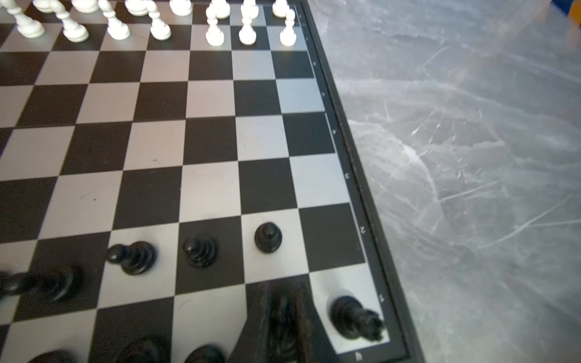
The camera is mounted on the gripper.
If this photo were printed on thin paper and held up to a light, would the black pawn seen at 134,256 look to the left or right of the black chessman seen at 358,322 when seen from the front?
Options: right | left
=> left
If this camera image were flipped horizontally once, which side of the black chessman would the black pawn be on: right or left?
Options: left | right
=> right
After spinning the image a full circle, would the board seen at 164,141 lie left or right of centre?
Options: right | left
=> left
